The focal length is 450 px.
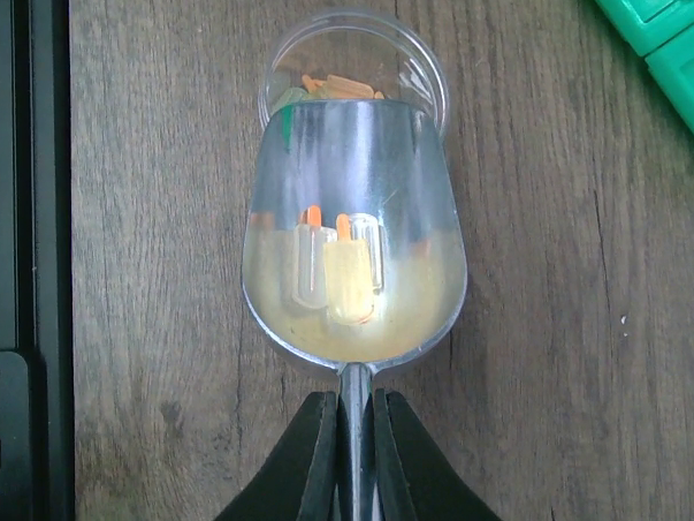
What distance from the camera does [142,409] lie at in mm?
220

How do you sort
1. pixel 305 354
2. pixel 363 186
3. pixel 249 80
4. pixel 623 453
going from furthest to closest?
1. pixel 623 453
2. pixel 249 80
3. pixel 363 186
4. pixel 305 354

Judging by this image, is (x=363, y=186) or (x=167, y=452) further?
(x=167, y=452)

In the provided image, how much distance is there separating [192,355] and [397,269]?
14.8 cm

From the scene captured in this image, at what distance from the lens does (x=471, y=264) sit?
260 mm

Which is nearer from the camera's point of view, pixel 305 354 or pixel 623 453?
pixel 305 354

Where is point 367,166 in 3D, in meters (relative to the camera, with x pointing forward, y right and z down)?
(0.137, 0.006, -0.029)

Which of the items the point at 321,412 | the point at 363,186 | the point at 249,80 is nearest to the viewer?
the point at 321,412

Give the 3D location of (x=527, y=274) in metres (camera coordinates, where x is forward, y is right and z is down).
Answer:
(0.266, 0.107, 0.009)

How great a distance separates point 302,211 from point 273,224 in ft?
0.034

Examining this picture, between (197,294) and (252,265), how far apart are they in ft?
0.424

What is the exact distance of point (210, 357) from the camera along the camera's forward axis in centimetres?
22.8

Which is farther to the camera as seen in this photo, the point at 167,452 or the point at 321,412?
the point at 167,452

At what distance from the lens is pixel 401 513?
5.4cm

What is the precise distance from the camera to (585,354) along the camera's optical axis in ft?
0.884

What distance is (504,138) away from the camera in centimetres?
27.1

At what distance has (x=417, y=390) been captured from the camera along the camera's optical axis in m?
0.248

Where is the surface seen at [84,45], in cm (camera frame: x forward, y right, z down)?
(22.9, -13.6, -11.1)

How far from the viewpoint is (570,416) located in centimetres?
26.4

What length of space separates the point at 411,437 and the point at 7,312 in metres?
0.222

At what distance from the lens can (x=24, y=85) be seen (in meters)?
0.221

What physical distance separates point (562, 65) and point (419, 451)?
0.964ft

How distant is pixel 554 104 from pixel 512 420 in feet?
0.637
